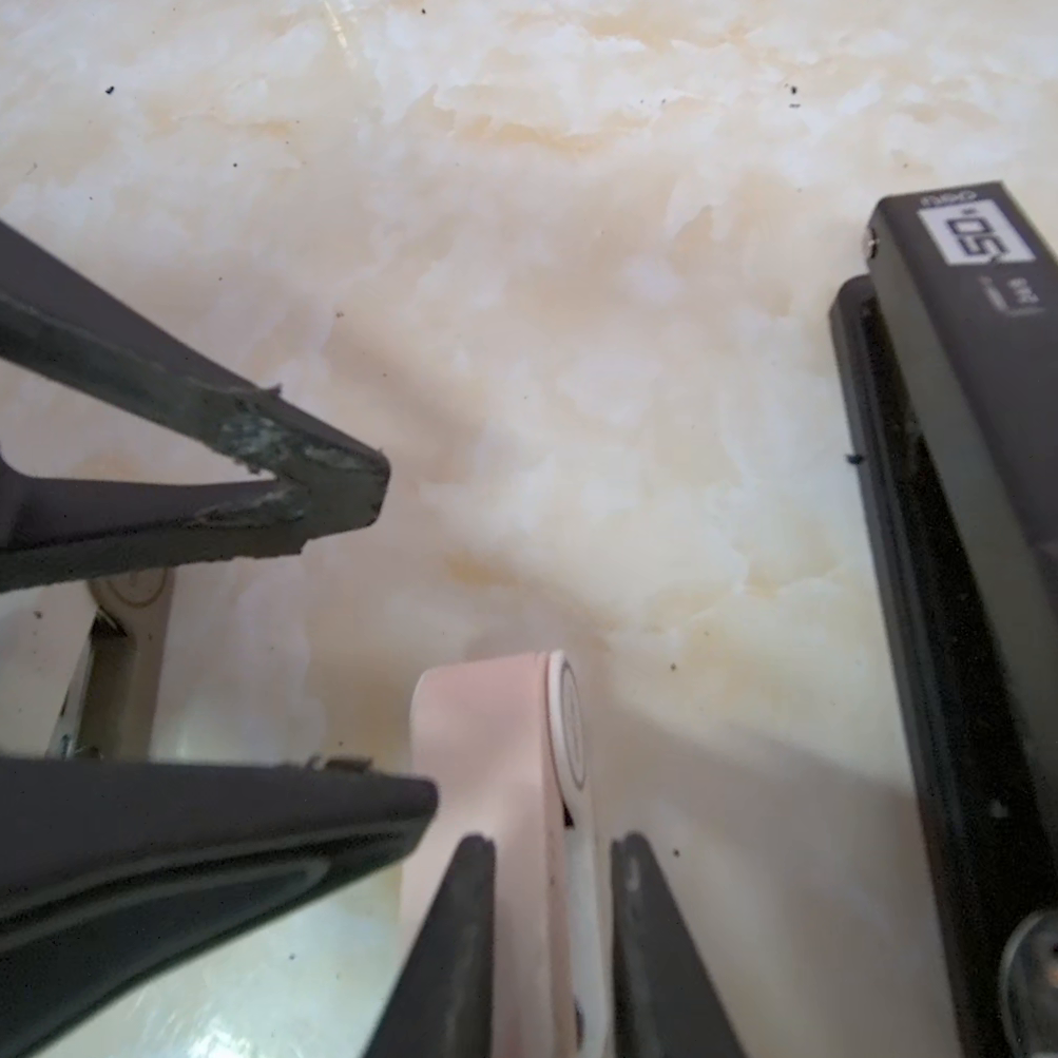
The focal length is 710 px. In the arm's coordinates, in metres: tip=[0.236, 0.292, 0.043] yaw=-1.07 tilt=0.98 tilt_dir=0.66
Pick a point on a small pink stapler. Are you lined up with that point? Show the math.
Small pink stapler: at (496, 714)
Going straight down, the gripper lands at: (552, 876)
Gap right in the picture ~ -0.010 m
Gap up in the picture ~ 0.021 m
Picture right, in the arm's axes = (cos(yaw), sin(yaw)) = (cos(-1.07), sin(-1.07)) = (0.480, -0.877)
Picture up, in the arm's axes = (-sin(yaw), cos(yaw)) = (0.877, 0.480)
Move = gap right * picture right + gap up * picture up = -0.010 * (0.480, -0.877) + 0.021 * (0.877, 0.480) = (0.014, 0.019) m
Goal = tip + move = (0.236, 0.292) + (0.014, 0.019) = (0.250, 0.311) m
Length of the move = sqrt(0.014**2 + 0.019**2) = 0.024 m
Lined up (within 0.02 m)? 0.024 >= 0.02, so no
